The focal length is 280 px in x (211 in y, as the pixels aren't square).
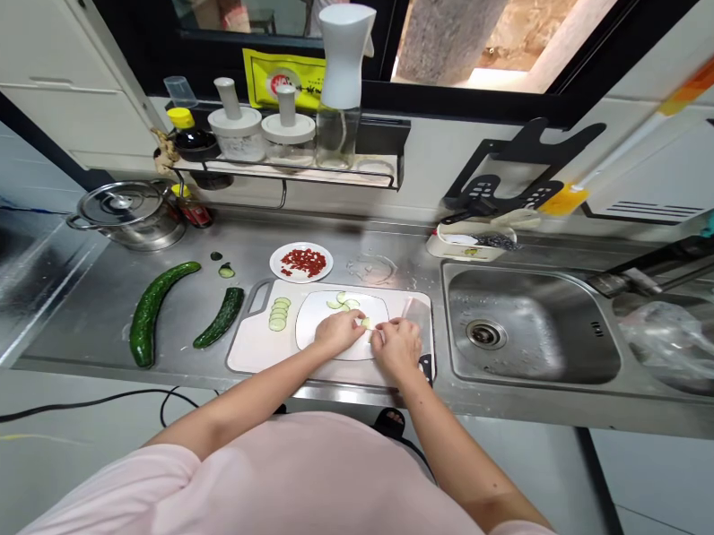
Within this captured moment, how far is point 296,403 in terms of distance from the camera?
1341mm

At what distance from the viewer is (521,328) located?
2.808 feet

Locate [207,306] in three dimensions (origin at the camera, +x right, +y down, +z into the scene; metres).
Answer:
(-0.320, 0.109, 0.573)

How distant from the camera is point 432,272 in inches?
28.36

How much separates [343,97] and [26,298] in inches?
31.54

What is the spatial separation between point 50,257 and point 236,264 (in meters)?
0.441

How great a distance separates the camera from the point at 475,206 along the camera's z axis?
1.919 ft

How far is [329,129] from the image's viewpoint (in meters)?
0.416

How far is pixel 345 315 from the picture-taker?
506mm

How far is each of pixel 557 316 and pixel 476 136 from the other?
67.6 cm

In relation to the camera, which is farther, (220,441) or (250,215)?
(250,215)

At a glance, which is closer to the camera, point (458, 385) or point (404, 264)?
point (458, 385)

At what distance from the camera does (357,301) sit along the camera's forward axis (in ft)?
1.972

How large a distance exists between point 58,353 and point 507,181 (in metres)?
0.993

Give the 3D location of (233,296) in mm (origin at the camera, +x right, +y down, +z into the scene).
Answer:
(-257, 81, 563)

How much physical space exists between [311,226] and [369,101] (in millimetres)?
389

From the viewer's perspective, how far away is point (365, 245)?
74.1 cm

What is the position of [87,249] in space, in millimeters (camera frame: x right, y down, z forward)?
(-657, -60, 630)

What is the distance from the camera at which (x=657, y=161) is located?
1.767 feet

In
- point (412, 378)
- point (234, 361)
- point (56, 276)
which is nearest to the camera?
point (412, 378)

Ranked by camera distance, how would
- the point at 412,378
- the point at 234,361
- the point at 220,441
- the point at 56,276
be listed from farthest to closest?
the point at 56,276 → the point at 234,361 → the point at 412,378 → the point at 220,441

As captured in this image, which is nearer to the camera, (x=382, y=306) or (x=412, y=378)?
(x=412, y=378)

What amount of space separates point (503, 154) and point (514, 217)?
0.586 feet
